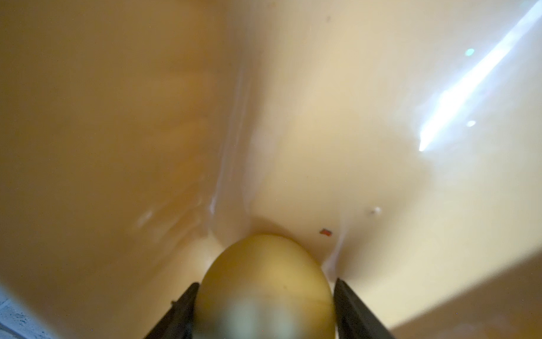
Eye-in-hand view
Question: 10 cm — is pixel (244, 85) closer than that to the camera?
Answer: Yes.

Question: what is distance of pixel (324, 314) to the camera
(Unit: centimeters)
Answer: I'd estimate 8.0 cm.

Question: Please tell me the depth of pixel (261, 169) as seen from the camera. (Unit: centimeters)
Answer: Its depth is about 8.5 cm.

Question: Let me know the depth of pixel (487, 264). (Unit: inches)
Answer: The camera is 2.8 in from pixel (487, 264).

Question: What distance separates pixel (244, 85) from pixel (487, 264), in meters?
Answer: Around 0.106 m, point to point.

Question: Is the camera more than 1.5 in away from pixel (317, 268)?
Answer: Yes.

